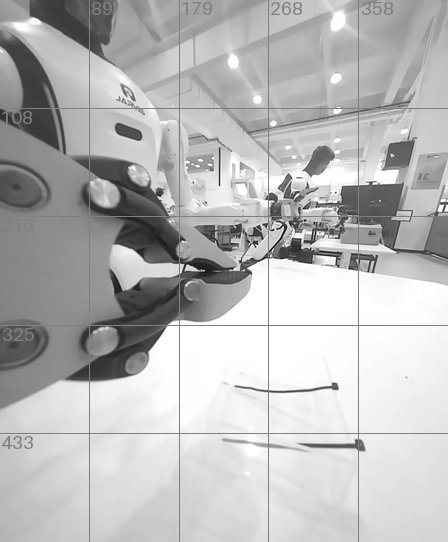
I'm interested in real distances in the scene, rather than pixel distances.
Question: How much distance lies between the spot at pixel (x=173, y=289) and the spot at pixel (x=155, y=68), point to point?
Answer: 5.06 m.

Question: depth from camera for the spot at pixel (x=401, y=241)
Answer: 4.05 m.

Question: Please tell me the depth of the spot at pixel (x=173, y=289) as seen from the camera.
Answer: 0.08 m.

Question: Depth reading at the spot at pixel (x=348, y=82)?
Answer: 3.43 m.

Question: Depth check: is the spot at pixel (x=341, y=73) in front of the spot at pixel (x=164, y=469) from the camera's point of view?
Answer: No.

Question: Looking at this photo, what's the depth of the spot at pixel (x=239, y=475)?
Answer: 0.13 m.

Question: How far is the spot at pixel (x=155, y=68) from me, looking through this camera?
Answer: 3.22 m.

